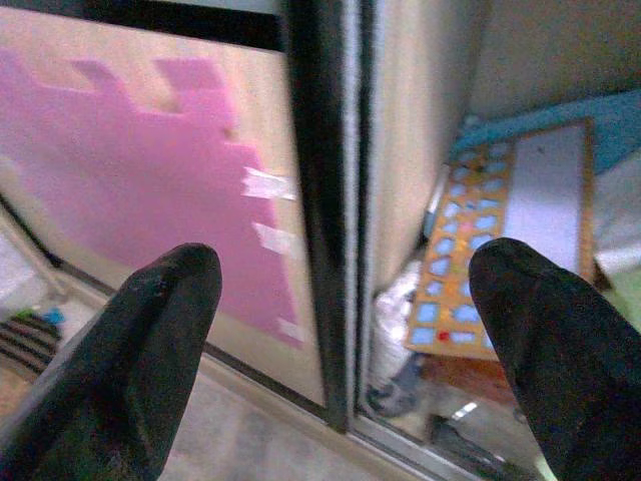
Input: Relative to the camera, is point (374,77) nearer than point (209,419)? (yes/no)
Output: Yes.
Input: closer one? point (266,84) / point (479,285)
Output: point (479,285)
Input: What is the range offset of point (375,451) behind point (156,59) in inches?
Output: 15.1
Input: distance point (375,451) and point (209,419)
(in inches)
Output: 12.9
